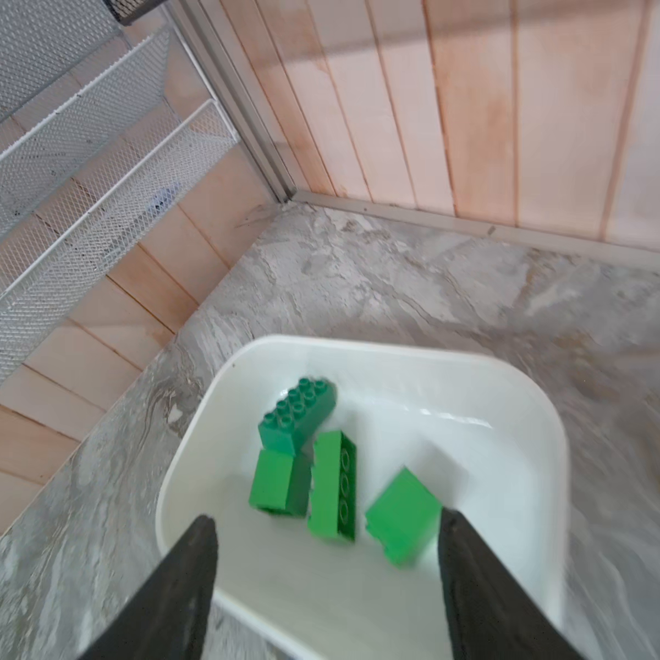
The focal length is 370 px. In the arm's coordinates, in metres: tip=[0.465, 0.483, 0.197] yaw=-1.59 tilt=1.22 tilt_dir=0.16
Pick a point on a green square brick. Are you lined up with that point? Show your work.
Green square brick: pixel (279, 496)
Going straight down, the gripper lands at: (446, 604)
Error right in the image: about -0.095 m
Error up in the image: about 0.059 m
Image right, in the arm's axes = (cos(yaw), sin(yaw)) = (cos(-1.59), sin(-1.59)) = (-0.019, -1.000)
Image up, in the arm's axes = (-sin(yaw), cos(yaw)) = (1.000, -0.019)
Move = error right * image right + error up * image up = -0.095 * (-0.019, -1.000) + 0.059 * (1.000, -0.019) = (0.061, 0.094) m
Goal = tip + move = (0.465, 0.483) + (0.061, 0.094) = (0.526, 0.577) m
Length of the move = sqrt(0.061^2 + 0.094^2) = 0.112 m
Lined up (within 0.02 m)? 0.112 >= 0.02, so no
